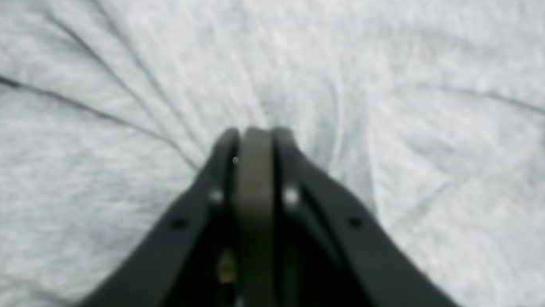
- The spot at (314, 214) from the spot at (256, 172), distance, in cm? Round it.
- ~2 cm
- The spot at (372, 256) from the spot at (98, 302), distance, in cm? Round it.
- ~5 cm
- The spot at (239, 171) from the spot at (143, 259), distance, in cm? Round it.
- ~3 cm
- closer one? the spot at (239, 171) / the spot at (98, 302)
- That's the spot at (98, 302).
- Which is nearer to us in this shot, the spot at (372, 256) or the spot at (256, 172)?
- The spot at (372, 256), by the look of it.
